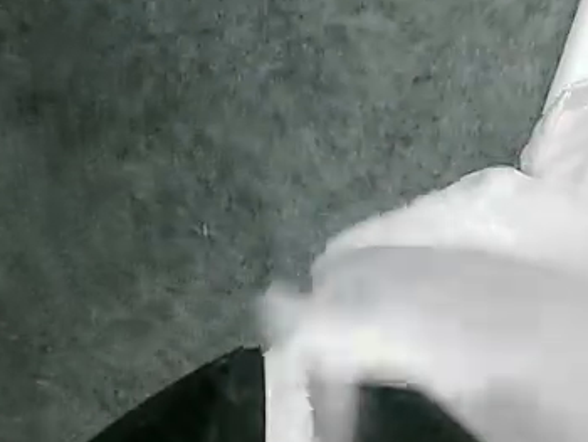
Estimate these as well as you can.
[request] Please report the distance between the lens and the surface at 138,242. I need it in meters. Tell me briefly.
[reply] The estimated depth of the surface at 138,242 from the camera is 0.234 meters.
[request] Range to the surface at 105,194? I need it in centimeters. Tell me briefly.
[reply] Looking through the camera, the surface at 105,194 is about 23.0 centimeters away.
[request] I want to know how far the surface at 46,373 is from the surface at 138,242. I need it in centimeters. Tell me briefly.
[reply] Measured point to point, the surface at 46,373 and the surface at 138,242 are 5.0 centimeters apart.
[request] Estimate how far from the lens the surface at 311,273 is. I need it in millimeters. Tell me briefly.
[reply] The estimated depth of the surface at 311,273 from the camera is 241 millimeters.
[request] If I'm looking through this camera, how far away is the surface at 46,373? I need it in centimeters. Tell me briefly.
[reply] The distance from the camera to the surface at 46,373 is 23.7 centimeters.
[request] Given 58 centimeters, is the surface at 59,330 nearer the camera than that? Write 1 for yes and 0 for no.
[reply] 1
